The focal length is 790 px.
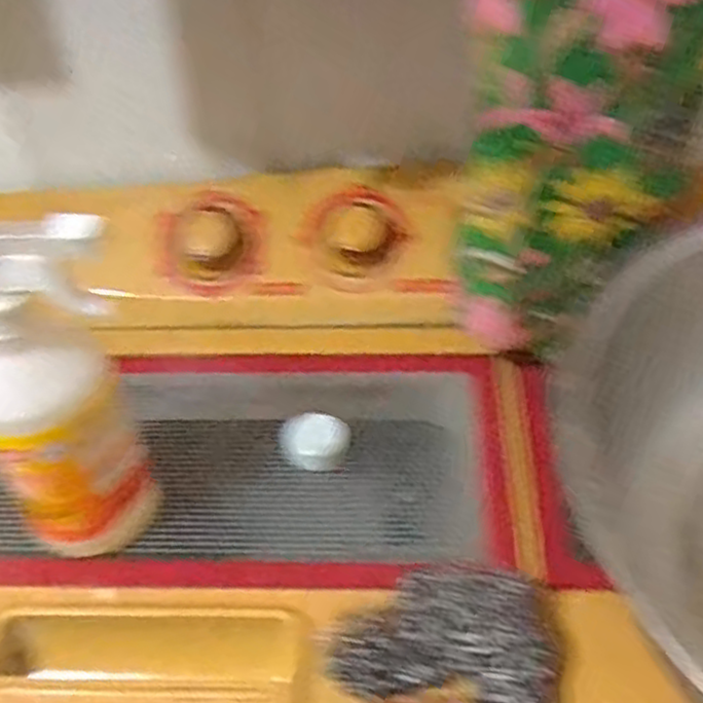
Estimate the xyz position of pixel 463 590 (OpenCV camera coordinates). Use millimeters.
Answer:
(56, 120, 393)

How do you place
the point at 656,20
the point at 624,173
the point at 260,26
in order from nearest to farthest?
the point at 656,20 < the point at 624,173 < the point at 260,26

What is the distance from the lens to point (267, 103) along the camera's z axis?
1.898ft

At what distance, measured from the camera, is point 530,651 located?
371 mm

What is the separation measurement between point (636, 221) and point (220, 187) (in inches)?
12.00

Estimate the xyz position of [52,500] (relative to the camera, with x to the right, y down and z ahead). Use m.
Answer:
(-0.156, 0.078, 0.410)

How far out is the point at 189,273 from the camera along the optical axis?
584 millimetres

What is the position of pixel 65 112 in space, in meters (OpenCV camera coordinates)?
(-0.241, -0.201, 0.665)

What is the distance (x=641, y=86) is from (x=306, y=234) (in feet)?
0.873

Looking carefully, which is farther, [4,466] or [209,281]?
[209,281]

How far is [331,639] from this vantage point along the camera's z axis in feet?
1.296

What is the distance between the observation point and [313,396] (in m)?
0.572

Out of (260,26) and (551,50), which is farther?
(260,26)

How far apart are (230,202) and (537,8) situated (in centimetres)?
28.5

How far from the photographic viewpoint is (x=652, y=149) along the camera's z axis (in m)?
0.426

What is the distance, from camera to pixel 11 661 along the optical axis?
1.432 feet

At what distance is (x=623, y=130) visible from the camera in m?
0.416

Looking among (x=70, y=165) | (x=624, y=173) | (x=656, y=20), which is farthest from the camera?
(x=70, y=165)

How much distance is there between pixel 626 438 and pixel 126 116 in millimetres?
484

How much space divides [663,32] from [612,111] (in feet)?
0.140

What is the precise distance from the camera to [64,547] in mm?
434

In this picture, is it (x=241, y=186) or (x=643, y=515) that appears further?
(x=241, y=186)

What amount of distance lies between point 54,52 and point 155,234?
182 millimetres
